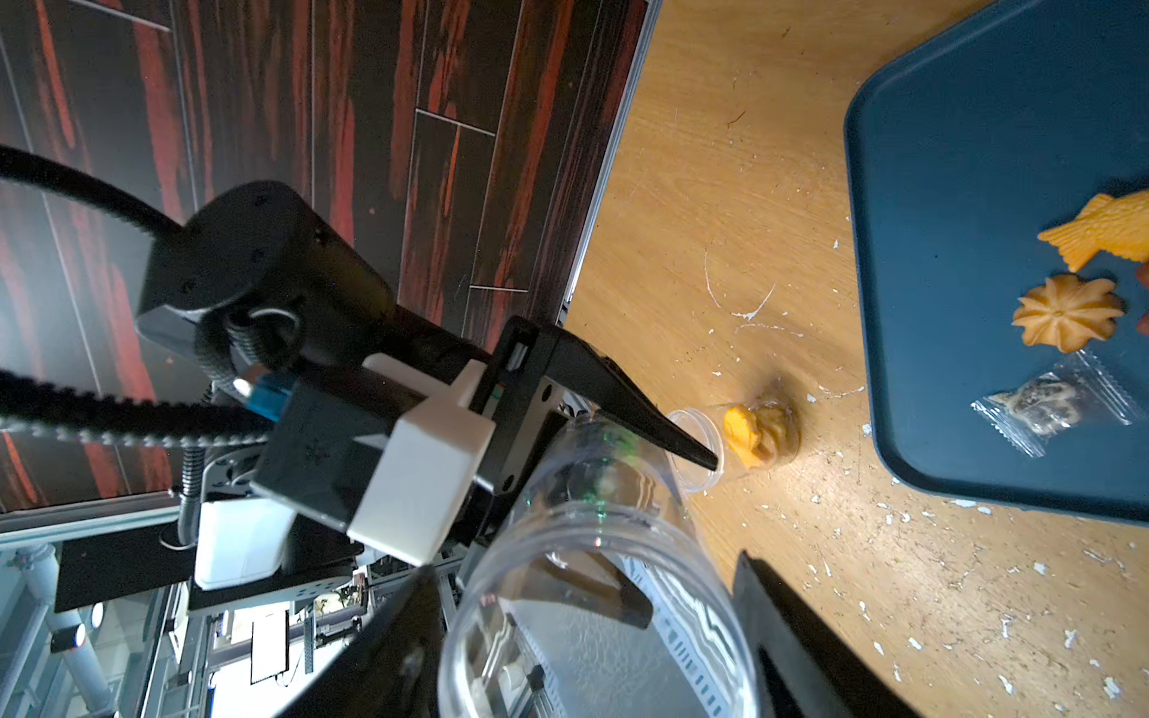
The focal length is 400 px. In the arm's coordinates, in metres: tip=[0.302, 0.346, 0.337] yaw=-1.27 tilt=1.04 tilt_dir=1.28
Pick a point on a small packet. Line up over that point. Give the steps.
Small packet: pixel (1031, 414)
Where the gripper would land: (961, 445)
Gap right in the picture: about 0.036 m
Gap up in the picture: about 0.024 m
Picture right, in the arm's axes = (cos(yaw), sin(yaw)) = (cos(-1.27), sin(-1.27)) = (0.296, -0.955)
Picture up, in the arm's axes = (-sin(yaw), cos(yaw)) = (0.955, 0.296)
Move = gap right * picture right + gap up * picture up = 0.036 * (0.296, -0.955) + 0.024 * (0.955, 0.296) = (0.034, -0.027) m
New position = tip + move = (0.302, 0.346) + (0.034, -0.027) = (0.336, 0.319) m
Distance to move = sqrt(0.034^2 + (-0.027)^2) = 0.043 m
Lined up to begin with (within 0.02 m)? 0.043 >= 0.02, so no
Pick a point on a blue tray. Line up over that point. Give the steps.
Blue tray: pixel (999, 125)
Where the gripper would land: (961, 445)
Gap right in the picture: about 0.025 m
Gap up in the picture: about 0.202 m
Picture right, in the arm's axes = (cos(yaw), sin(yaw)) = (cos(-1.27), sin(-1.27)) = (0.296, -0.955)
Picture up, in the arm's axes = (-sin(yaw), cos(yaw)) = (0.955, 0.296)
Move = gap right * picture right + gap up * picture up = 0.025 * (0.296, -0.955) + 0.202 * (0.955, 0.296) = (0.200, 0.036) m
New position = tip + move = (0.302, 0.346) + (0.200, 0.036) = (0.502, 0.382) m
Distance to move = sqrt(0.200^2 + 0.036^2) = 0.203 m
Lined up to begin with (within 0.02 m)? 0.203 >= 0.02, so no
